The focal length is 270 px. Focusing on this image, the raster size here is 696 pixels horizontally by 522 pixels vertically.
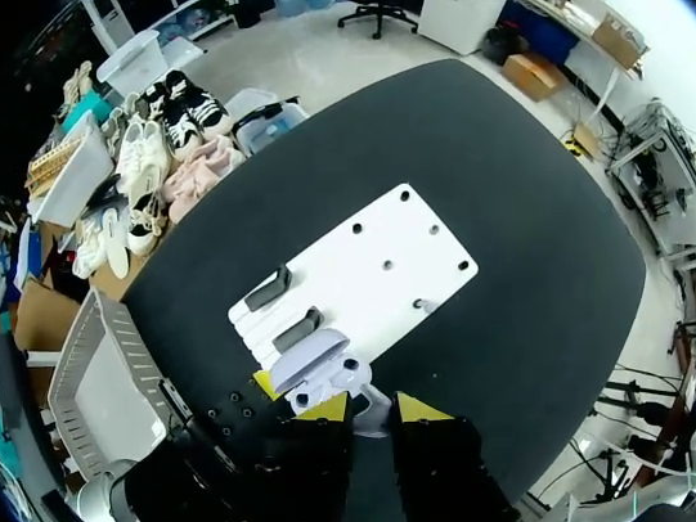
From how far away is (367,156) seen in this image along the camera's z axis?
38.8cm

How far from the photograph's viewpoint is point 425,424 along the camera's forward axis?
0.253 feet

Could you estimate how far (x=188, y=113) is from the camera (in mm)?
648

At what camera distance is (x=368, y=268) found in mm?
334

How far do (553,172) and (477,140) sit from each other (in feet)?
0.543

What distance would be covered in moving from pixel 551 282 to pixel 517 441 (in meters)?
0.253

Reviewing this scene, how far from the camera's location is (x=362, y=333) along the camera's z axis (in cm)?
31.4

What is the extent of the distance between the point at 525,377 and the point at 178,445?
0.410 m

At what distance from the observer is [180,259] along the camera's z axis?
1.173ft

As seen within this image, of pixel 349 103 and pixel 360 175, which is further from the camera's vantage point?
pixel 349 103

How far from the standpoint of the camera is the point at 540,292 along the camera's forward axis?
1.082 feet

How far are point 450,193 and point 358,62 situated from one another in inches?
66.78

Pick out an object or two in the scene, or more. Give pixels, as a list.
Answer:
- small pale earbud [372, 414]

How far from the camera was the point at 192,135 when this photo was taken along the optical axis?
662 millimetres

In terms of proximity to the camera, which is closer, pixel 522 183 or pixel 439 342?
pixel 439 342

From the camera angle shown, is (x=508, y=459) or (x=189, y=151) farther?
(x=189, y=151)

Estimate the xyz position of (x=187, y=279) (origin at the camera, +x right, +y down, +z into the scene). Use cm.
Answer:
(-23.7, 2.1, 34.8)

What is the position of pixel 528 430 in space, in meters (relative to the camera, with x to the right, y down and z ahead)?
(0.264, 0.246, 0.277)
